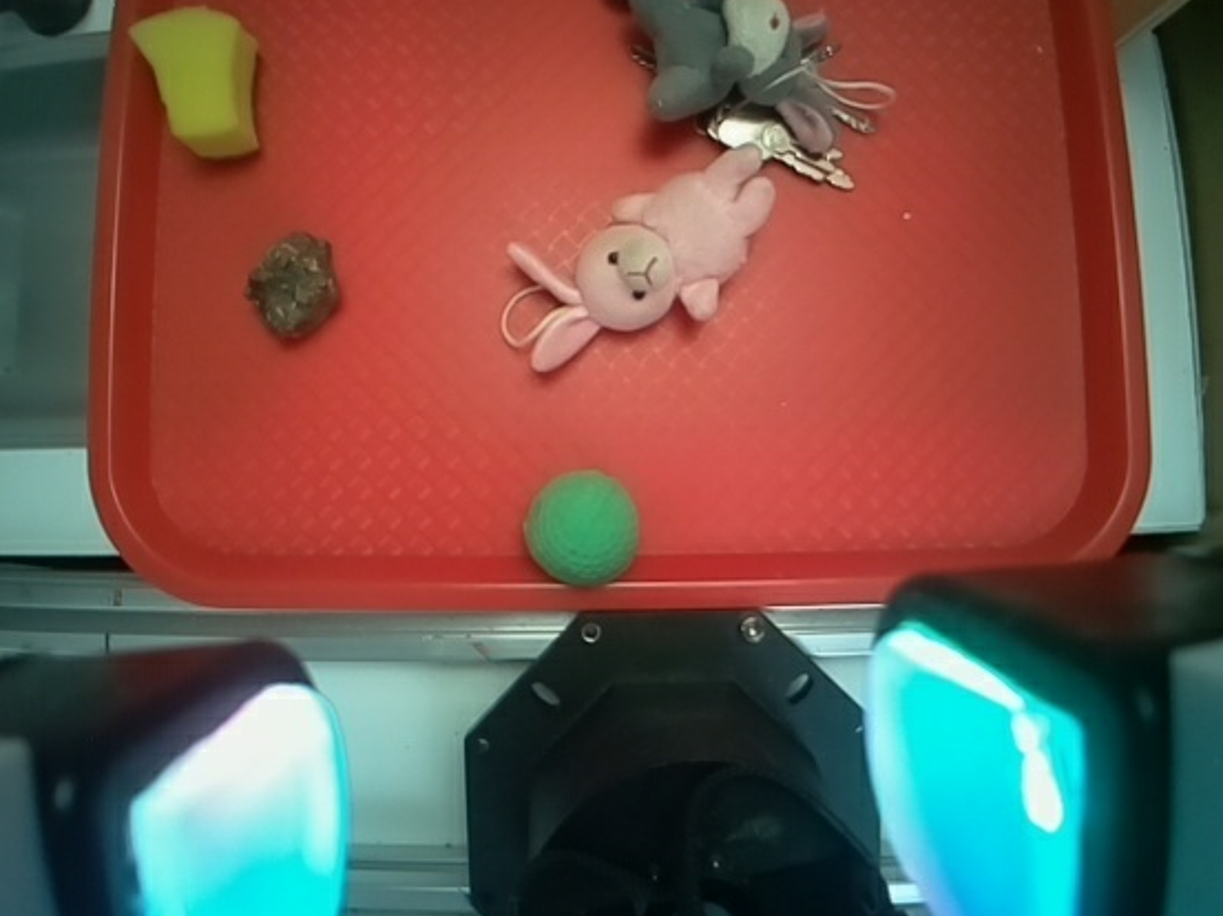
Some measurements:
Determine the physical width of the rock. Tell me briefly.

38 mm or so.

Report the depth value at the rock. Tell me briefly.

Looks like 279 mm.

